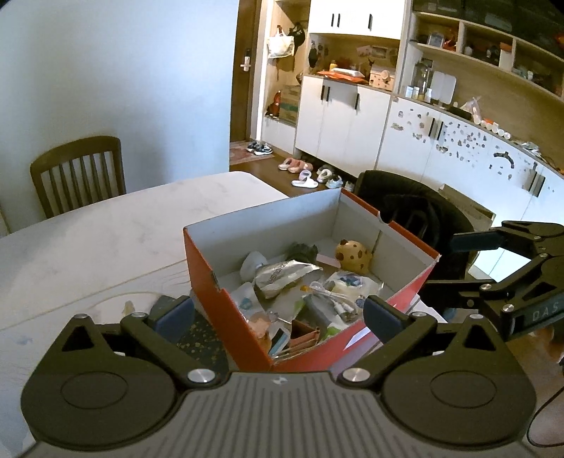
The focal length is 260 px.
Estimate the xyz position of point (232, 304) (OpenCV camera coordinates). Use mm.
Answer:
(-44, 63, 226)

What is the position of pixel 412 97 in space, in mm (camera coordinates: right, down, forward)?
(983, -1030, 1614)

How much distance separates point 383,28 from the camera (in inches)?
56.23

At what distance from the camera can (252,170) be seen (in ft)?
8.23

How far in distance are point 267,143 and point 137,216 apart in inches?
104.80

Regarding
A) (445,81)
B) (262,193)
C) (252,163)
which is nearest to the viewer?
(262,193)

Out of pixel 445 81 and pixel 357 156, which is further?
pixel 357 156

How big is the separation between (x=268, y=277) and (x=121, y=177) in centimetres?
101.4

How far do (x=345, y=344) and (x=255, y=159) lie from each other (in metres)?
2.66

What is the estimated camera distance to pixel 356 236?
44.5cm

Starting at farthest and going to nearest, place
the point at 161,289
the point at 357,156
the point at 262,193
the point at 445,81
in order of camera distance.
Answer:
the point at 357,156
the point at 445,81
the point at 262,193
the point at 161,289

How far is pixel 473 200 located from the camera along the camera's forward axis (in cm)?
140.4

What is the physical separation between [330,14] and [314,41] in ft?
1.23

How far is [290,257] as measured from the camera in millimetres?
425

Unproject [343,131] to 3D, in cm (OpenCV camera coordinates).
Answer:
(52.9, -87.8, 209.6)

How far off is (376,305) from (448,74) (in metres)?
2.17

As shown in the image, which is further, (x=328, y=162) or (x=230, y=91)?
(x=328, y=162)

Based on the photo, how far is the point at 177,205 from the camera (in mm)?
540

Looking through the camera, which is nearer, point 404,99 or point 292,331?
point 292,331

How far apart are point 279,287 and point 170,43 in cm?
114.7

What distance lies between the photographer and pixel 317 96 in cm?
217.6

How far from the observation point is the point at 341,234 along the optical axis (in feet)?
1.56

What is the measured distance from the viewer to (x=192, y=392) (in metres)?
0.05
